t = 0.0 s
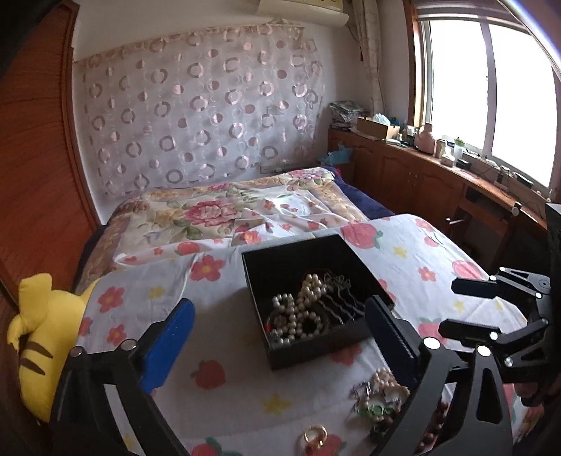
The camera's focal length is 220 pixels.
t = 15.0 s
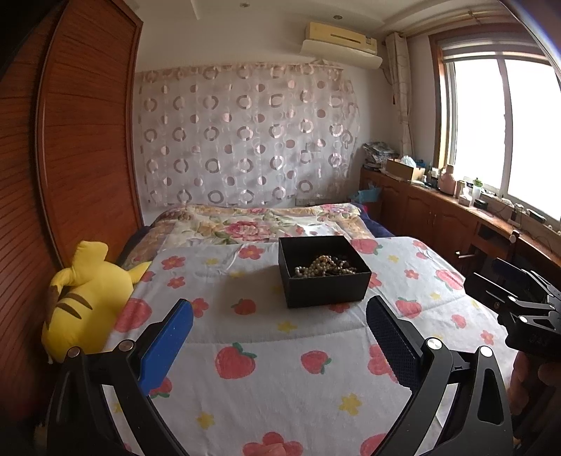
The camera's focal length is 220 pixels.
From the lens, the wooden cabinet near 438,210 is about 1244 mm away.
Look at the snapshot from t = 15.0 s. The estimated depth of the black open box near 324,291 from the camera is 301 mm.
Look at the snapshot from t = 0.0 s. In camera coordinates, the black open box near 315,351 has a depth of 180 mm.
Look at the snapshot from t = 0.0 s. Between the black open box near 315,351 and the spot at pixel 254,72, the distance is 2044 mm.
